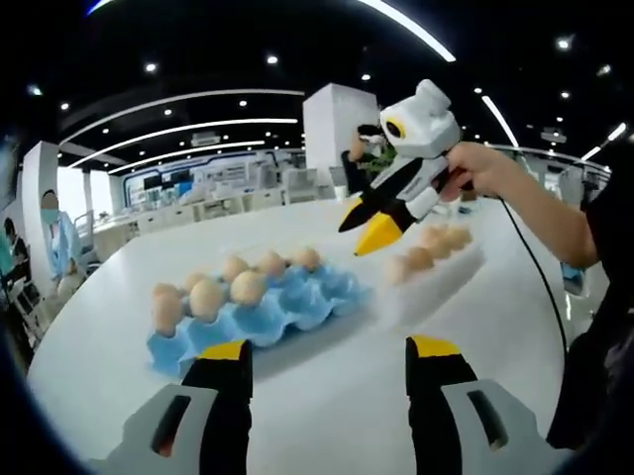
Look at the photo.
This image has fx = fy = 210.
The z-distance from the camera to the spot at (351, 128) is 321.6 cm.
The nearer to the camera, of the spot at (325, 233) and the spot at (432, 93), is the spot at (432, 93).
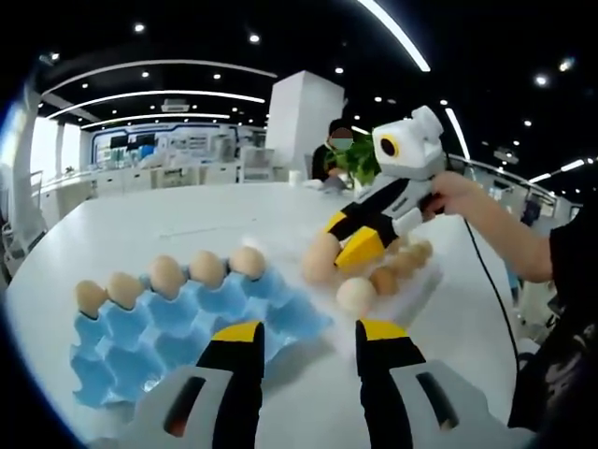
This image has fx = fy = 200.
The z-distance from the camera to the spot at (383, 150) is 19.9 cm.
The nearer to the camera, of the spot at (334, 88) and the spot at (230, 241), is the spot at (230, 241).
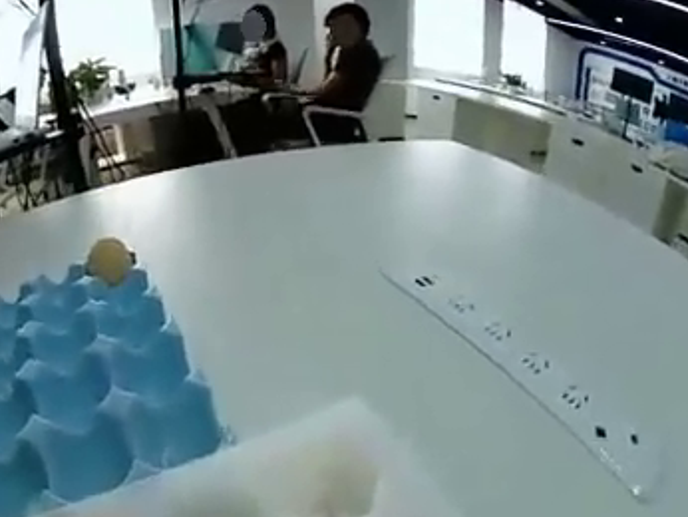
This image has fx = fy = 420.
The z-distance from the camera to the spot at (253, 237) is 43.9 cm.
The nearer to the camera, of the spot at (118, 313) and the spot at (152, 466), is the spot at (152, 466).
